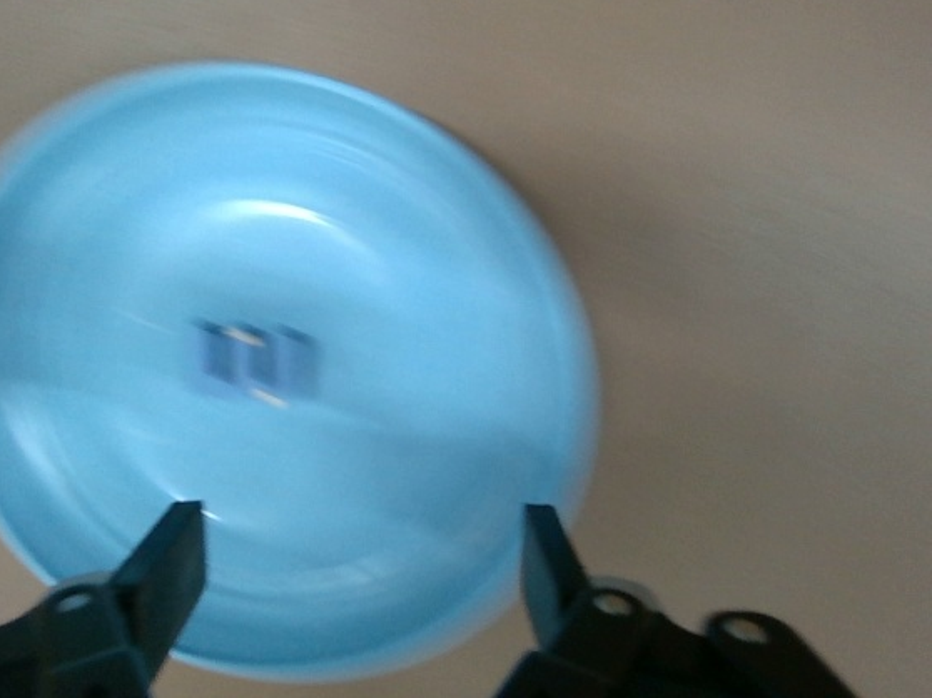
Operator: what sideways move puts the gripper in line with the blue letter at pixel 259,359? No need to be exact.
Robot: 37 mm left
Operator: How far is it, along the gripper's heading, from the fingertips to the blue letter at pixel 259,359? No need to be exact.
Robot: About 51 mm
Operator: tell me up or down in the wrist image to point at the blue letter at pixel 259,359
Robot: Up
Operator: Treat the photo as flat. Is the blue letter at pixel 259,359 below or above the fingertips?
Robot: Above
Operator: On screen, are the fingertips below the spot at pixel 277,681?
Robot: No
